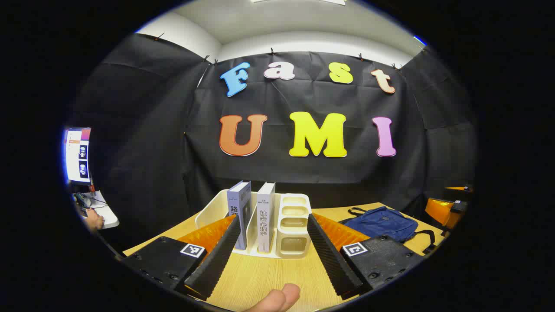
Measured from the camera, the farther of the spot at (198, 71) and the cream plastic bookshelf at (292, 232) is the spot at (198, 71).
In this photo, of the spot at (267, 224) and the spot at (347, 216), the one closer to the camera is the spot at (267, 224).
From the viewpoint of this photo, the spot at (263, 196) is 33.1 centimeters away.
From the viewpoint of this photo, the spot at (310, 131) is 77.9 centimeters away.
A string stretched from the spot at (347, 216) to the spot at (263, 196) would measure 54.0 centimeters.
